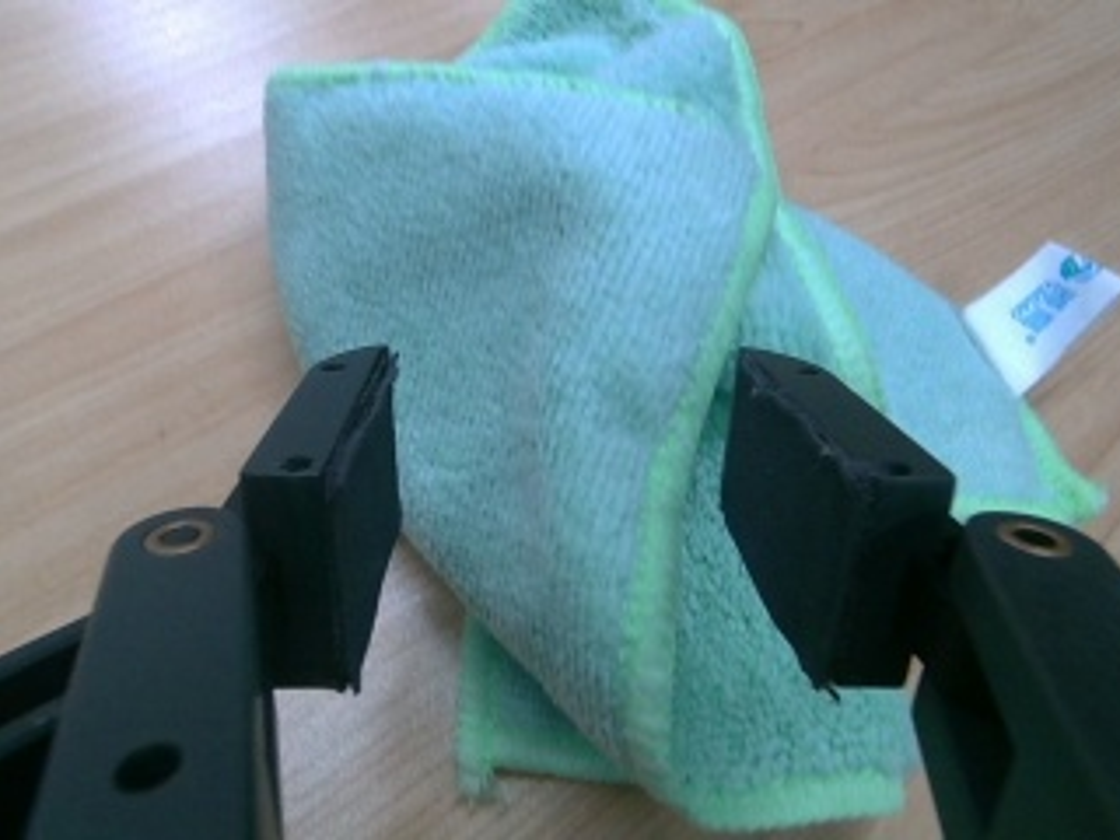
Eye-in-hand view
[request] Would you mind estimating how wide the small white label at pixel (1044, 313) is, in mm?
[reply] 20
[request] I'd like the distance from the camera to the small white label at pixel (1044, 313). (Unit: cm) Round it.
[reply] 17
